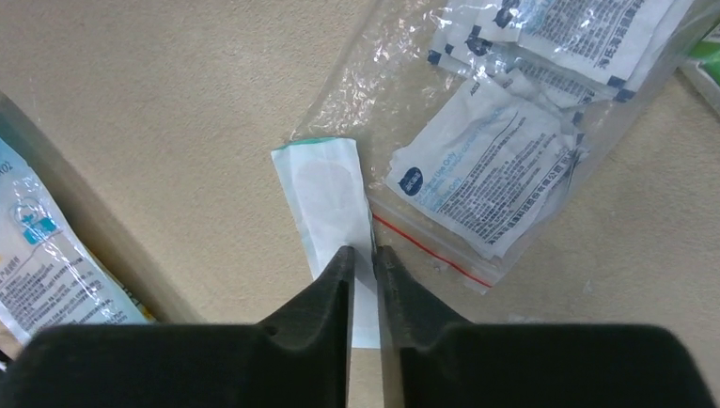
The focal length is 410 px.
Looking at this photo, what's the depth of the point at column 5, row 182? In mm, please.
Approximately 165 mm.
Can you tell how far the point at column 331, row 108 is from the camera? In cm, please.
About 13.5 cm from the camera.
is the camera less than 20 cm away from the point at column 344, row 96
Yes.
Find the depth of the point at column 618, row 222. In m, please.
Depth: 0.129 m.
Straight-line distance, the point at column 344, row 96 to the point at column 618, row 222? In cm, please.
Around 9.8 cm, point to point.
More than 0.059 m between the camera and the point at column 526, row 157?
Yes.
